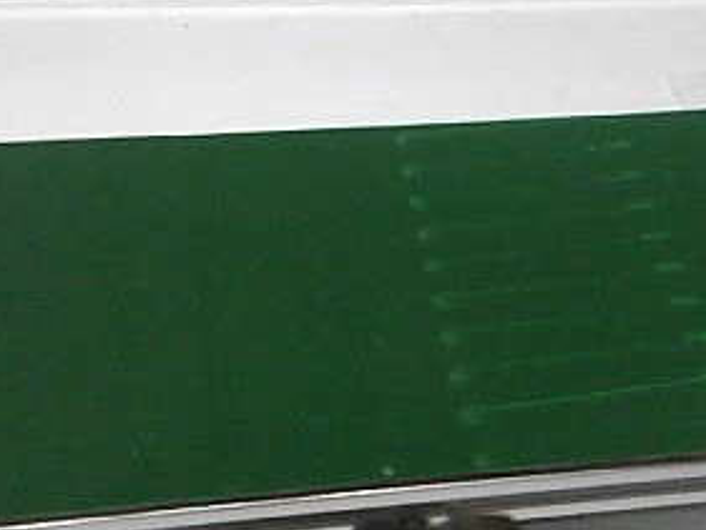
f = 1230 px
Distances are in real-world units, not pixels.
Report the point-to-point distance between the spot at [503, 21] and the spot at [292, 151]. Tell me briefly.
Somewhere around 0.225 m.
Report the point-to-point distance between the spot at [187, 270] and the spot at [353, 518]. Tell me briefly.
Somewhere around 0.098 m.
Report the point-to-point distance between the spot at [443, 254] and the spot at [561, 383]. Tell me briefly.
Somewhere around 0.061 m.
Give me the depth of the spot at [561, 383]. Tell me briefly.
Somewhere near 0.352 m.
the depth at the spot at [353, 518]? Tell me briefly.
I'd estimate 0.330 m.
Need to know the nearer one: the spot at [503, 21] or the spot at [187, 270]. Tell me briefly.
Closer: the spot at [187, 270]
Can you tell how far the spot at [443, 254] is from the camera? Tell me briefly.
0.389 m.
